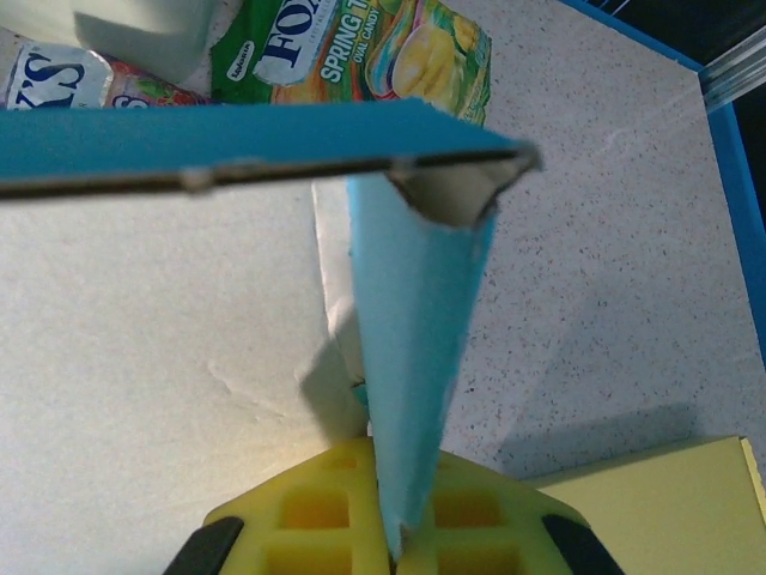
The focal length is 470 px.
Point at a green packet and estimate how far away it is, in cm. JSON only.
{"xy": [285, 50], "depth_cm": 24.5}
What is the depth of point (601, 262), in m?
0.345
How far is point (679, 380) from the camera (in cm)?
34.9
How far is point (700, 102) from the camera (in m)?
0.481
